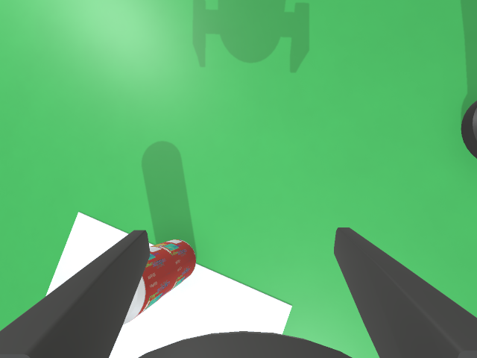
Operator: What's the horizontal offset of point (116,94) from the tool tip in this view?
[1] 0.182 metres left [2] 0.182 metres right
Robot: 1
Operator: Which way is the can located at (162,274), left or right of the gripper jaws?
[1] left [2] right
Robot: 1
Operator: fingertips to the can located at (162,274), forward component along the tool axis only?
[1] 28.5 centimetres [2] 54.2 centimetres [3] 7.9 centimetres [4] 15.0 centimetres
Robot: 3
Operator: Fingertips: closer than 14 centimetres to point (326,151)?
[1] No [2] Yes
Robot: 1
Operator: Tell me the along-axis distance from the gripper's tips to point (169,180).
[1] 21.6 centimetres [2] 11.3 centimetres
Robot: 1
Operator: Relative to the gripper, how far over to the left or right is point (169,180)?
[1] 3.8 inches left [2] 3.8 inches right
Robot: 1
